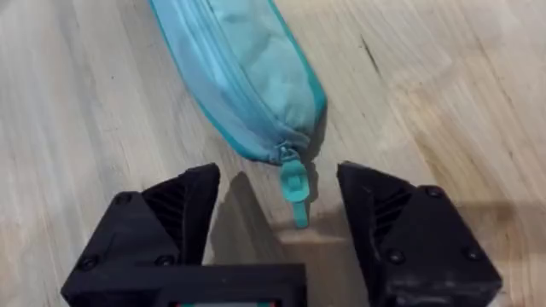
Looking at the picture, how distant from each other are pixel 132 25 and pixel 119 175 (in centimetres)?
13.8

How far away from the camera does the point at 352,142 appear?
22.3 centimetres

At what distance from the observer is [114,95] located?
283 mm

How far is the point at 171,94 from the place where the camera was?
0.267 m

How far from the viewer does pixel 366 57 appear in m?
0.228

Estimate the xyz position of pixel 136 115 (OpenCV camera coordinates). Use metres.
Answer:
(-0.123, -0.030, 0.274)

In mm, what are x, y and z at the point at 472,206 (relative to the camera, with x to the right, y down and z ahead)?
(125, 37, 199)

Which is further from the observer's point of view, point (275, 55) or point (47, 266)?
point (47, 266)

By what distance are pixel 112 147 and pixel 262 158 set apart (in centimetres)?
15.0

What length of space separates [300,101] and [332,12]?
0.305ft

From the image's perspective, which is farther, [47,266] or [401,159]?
[47,266]

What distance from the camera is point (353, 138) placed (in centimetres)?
22.3

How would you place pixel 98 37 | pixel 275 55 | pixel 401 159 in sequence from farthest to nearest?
1. pixel 98 37
2. pixel 401 159
3. pixel 275 55

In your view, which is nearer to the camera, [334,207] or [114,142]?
[334,207]

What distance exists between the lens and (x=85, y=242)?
0.890ft

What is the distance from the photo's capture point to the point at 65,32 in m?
0.307

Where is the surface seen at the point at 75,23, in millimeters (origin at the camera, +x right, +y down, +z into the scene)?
(-198, -124, 305)

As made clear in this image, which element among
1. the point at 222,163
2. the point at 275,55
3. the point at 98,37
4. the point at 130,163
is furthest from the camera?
the point at 98,37

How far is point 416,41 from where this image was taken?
0.722 ft

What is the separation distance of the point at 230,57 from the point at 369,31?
0.120 m

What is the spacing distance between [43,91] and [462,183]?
373 mm

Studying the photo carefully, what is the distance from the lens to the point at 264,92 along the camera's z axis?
6.79 inches

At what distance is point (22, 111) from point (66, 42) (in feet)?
0.269
